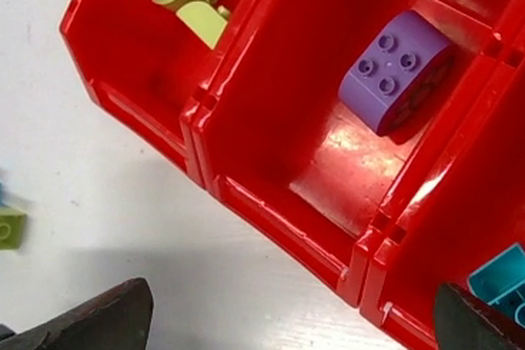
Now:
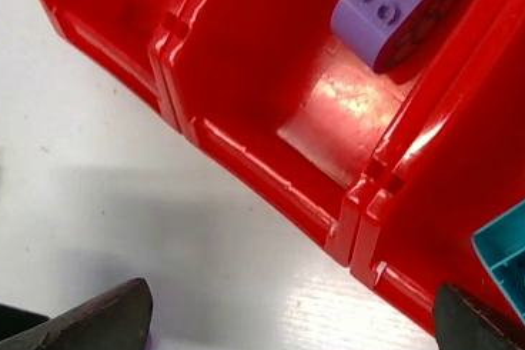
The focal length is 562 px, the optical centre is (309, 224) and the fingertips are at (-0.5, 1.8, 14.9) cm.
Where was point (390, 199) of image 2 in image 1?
[394, 246]
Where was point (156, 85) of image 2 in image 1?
[184, 147]
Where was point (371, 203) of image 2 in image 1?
[378, 250]
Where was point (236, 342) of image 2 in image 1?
out of view
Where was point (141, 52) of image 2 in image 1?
[172, 119]
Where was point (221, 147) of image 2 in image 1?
[242, 201]
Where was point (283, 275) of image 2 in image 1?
[295, 317]
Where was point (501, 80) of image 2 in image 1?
[488, 143]
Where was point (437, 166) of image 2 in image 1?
[435, 217]
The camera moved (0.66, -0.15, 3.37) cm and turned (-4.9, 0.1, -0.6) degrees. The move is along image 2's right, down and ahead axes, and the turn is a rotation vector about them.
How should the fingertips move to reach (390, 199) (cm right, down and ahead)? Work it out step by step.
In image 1: (394, 246)
Lens distortion: small
Without the rotation = (394, 246) rotated by (4.9, -0.1, 0.6) degrees = (393, 199)
Shift in x = 393 − 390 = 3 px, too small to triangulate
Depth ≈ 21.8 cm
Right of the camera = (x − centre x) × depth ÷ focal length = (390 − 309) × 21.8 ÷ 562 = 3.1 cm
Down from the camera = (y − centre y) × depth ÷ focal length = (199 − 224) × 21.8 ÷ 562 = -1.0 cm
From the fingertips = (right, down, depth) − fingertips = (3.1, -1.0, 21.8) − (-0.5, 1.8, 14.9) = (3.6, -2.8, 6.9) cm
Between the fingers? no
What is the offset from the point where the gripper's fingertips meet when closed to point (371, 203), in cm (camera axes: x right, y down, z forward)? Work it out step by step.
In image 1: (378, 250)
Lens distortion: small
Without the rotation = (378, 250) rotated by (4.9, -0.1, 0.6) degrees = (377, 203)
Shift in x = 377 − 371 = 6 px, too small to triangulate
Depth ≈ 22.3 cm
Right of the camera = (x − centre x) × depth ÷ focal length = (371 − 309) × 22.3 ÷ 562 = 2.5 cm
Down from the camera = (y − centre y) × depth ÷ focal length = (203 − 224) × 22.3 ÷ 562 = -0.8 cm
From the fingertips = (right, down, depth) − fingertips = (2.5, -0.8, 22.3) − (-0.5, 1.8, 14.9) = (3.0, -2.6, 7.4) cm
Between the fingers? no
